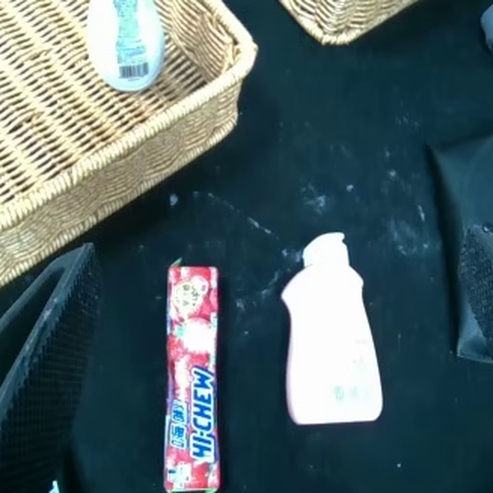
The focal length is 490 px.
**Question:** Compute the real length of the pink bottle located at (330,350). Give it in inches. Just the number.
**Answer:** 4.5

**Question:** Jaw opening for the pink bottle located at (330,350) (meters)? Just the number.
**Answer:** 0.047

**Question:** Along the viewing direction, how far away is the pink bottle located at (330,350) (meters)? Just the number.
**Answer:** 0.280

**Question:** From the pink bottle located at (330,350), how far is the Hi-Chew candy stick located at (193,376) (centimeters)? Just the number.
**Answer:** 8.0

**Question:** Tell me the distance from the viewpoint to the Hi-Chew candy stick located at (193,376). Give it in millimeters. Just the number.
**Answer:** 274

